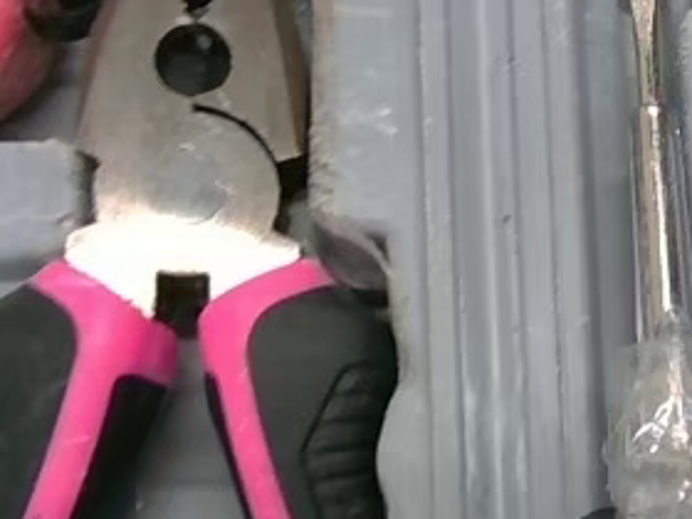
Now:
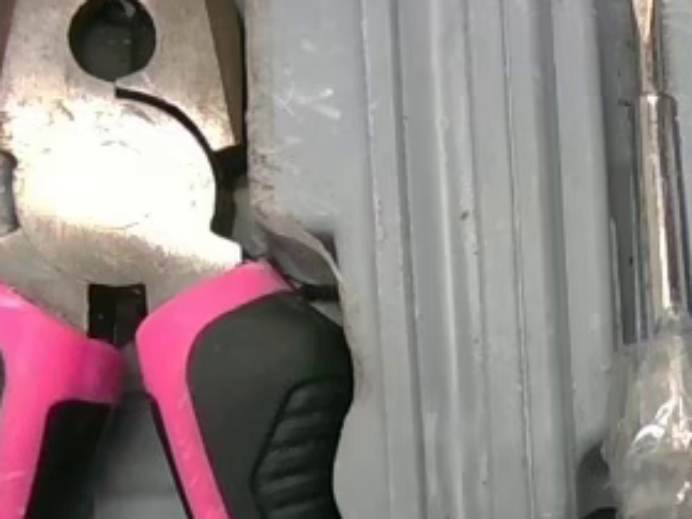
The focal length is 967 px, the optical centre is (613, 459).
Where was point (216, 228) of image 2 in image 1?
[278, 228]
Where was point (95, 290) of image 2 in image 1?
[162, 278]
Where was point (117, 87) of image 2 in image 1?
[194, 103]
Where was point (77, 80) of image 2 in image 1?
[159, 96]
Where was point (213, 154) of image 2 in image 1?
[278, 164]
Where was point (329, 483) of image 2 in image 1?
[373, 461]
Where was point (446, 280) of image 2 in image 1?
[489, 276]
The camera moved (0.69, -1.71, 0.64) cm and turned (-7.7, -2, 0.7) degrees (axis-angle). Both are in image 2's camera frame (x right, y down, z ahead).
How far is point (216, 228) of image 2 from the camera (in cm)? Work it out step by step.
In image 1: (278, 228)
Lens distortion: small
With the camera's turn undone = (278, 228) rotated by (7.7, 2, -0.7) degrees = (299, 93)
Disparity in y = 93 - 228 = -135 px
Pixels from centre = 93 - 459 = -366 px
Depth = (focal length * move down - pixels from centre * move ahead) / disparity = (967 * (-1.71) - (-366) * 0.64) / (-135) = (-1653.57 - (-234.24)) / (-135) = -1419.33 / (-135) = 10.5 cm
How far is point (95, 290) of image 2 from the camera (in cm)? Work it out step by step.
In image 1: (162, 278)
Lens distortion: small
With the camera's turn undone = (162, 278) rotated by (7.7, 2, -0.7) degrees = (185, 149)
Disparity in y = 149 - 290 = -141 px
Pixels from centre = 149 - 459 = -310 px
Depth = (focal length * move down - pixels from centre * move ahead) / disparity = (967 * (-1.71) - (-310) * 0.64) / (-141) = (-1653.57 - (-198.4)) / (-141) = -1455.17 / (-141) = 10.3 cm
